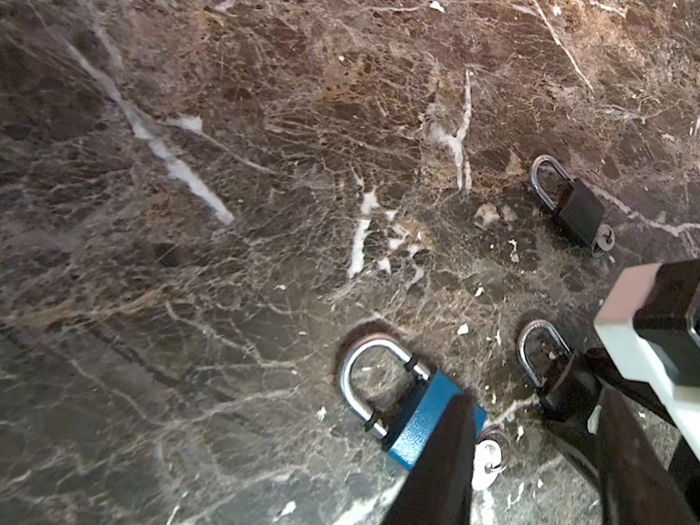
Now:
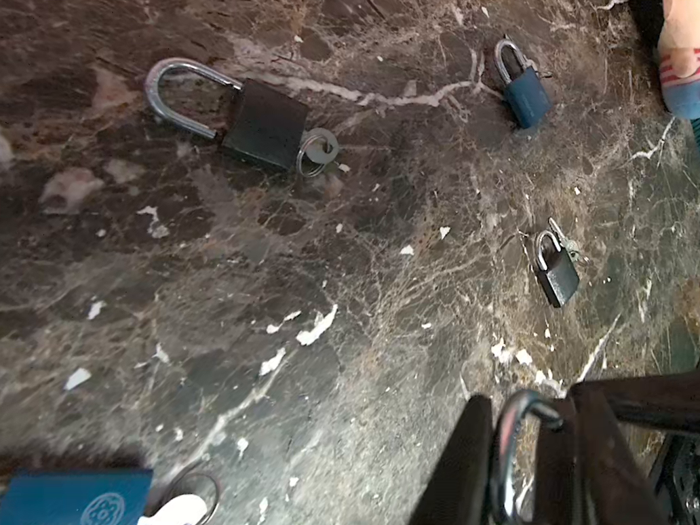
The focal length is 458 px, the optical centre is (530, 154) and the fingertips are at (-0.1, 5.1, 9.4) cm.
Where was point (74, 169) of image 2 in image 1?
[490, 204]
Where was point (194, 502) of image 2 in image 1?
[497, 451]
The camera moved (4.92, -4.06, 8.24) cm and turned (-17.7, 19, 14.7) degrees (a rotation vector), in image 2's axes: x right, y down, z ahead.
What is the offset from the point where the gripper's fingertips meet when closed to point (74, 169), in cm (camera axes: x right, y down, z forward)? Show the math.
In image 1: (490, 204)
Lens distortion: small
Corrected for the turn = (490, 204) rotated by (17.7, -19, -14.7) degrees = (322, 90)
Shift in x = 322 - 74 = 248 px
Pixels from centre = 322 - 530 = -208 px
Depth = (focal length × move right - pixels from centre × move ahead) / shift = (458 × 4.92 - (-208) × 8.24) / 248 = (2253.36 - (-1713.92)) / 248 = 3967.28 / 248 = 16.0 cm
Right of the camera = (x - centre x) × depth / focal length = (74 - 530) × 16.0 / 458 = -15.9 cm
Down from the camera = (y - centre y) × depth / focal length = (169 - 154) × 16.0 / 458 = 0.5 cm
From the fingertips = (right, down, depth) - fingertips = (-15.9, 0.5, 16.0) - (-0.1, 5.1, 9.4) = (-15.8, -4.6, 6.6) cm
If I closed now, would that point be between the fingertips? no
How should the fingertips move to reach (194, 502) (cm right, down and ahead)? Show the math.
In image 1: (497, 451)
Lens distortion: small
Corrected for the turn = (497, 451) rotated by (17.7, -19, -14.7) degrees = (407, 306)
Shift in x = 407 - 194 = 213 px
Pixels from centre = 407 - 530 = -123 px
Depth = (focal length × move right - pixels from centre × move ahead) / shift = (458 × 4.92 - (-123) × 8.24) / 213 = (2253.36 - (-1013.52)) / 213 = 3266.88 / 213 = 15.3 cm
Right of the camera ≈ -11.2 cm
Down from the camera ≈ 10.9 cm
From the fingertips = (right, down, depth) - fingertips = (-11.2, 10.9, 15.3) - (-0.1, 5.1, 9.4) = (-11.1, 5.8, 5.9) cm
If I closed now, would that point be between the fingertips? no
